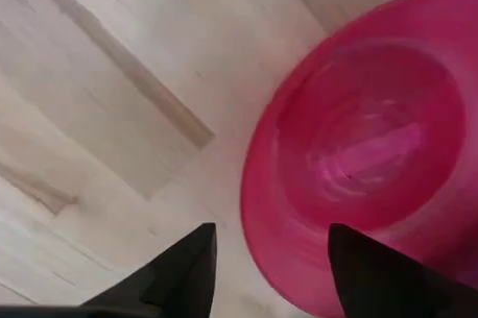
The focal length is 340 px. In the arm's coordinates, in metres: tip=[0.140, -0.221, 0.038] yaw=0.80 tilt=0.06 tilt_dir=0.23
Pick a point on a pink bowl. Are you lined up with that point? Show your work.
Pink bowl: at (411, 147)
Going straight down, the gripper lands at: (259, 181)
Offset right in the image ≈ 0.066 m
Offset up in the image ≈ 0.015 m
Image right, in the arm's axes = (cos(yaw), sin(yaw)) = (cos(0.80), sin(0.80)) = (0.697, 0.717)
Image up, in the arm's axes = (-sin(yaw), cos(yaw)) = (-0.717, 0.697)
Move = offset right × image right + offset up × image up = 0.066 × (0.697, 0.717) + 0.015 × (-0.717, 0.697) = (0.035, 0.058) m
Target = tip + move = (0.140, -0.221) + (0.035, 0.058) = (0.175, -0.163) m
Distance to move = √(0.035² + 0.058²) = 0.068 m
Lined up (within 0.02 m)? 0.068 ≥ 0.02, so no
